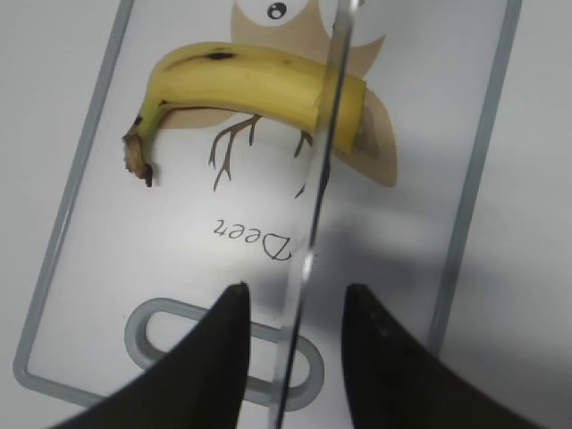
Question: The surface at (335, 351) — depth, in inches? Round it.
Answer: That's 10 in.

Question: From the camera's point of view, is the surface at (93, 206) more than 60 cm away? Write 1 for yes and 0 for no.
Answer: 0

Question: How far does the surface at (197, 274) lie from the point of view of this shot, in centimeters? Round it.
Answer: Close to 25 cm.

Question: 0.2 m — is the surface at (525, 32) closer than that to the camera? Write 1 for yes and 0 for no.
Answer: 0

